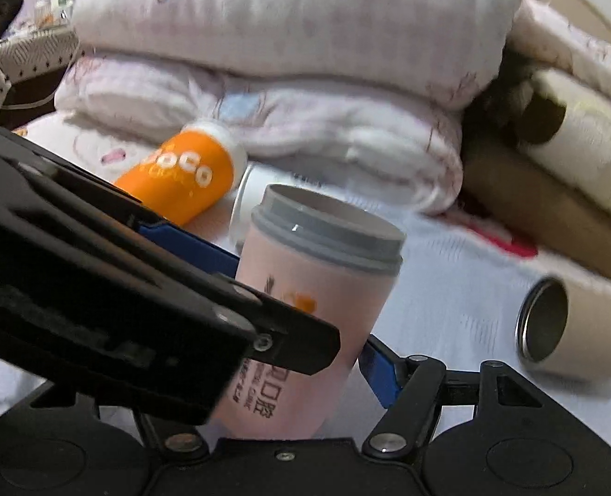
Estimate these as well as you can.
pixel (x=295, y=133) z-depth (millimeters) = 369
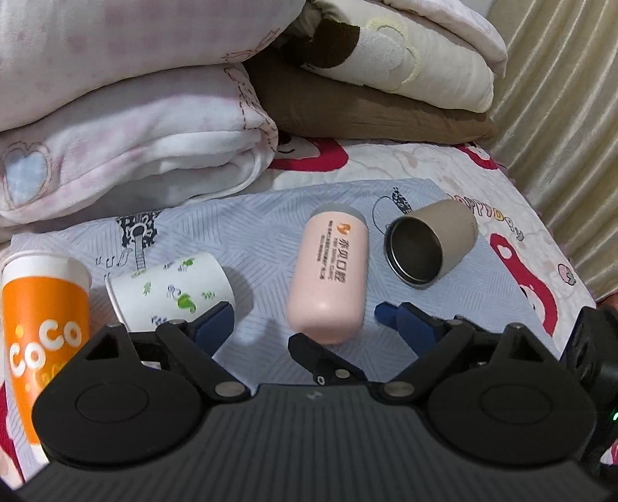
pixel (x=512, y=316) z-depth (millimeters) = 315
